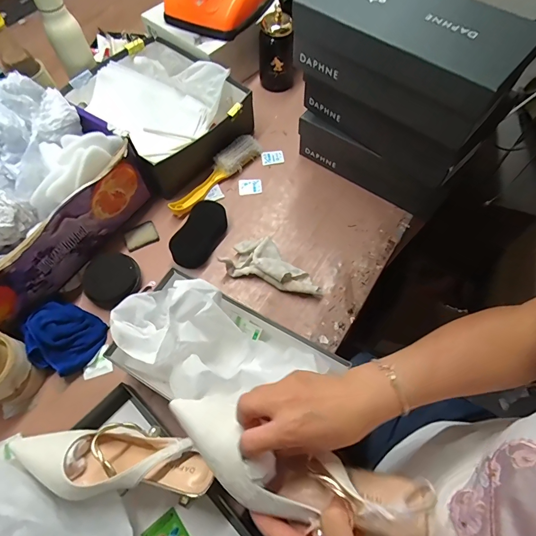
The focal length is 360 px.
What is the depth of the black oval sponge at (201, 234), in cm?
64.4
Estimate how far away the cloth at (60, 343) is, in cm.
55.4
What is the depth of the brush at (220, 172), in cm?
71.0
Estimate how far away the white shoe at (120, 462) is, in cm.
44.8
